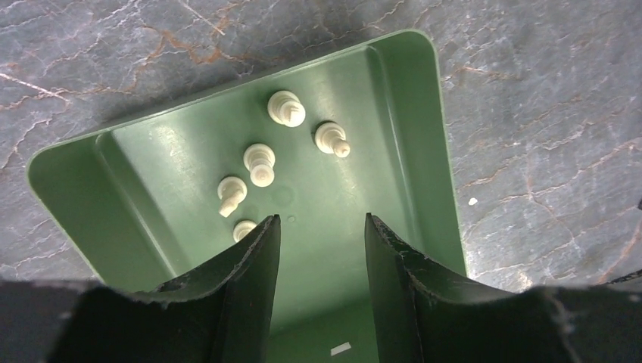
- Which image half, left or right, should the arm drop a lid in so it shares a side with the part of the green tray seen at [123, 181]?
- Left
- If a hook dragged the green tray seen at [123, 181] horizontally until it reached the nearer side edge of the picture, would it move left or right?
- Left
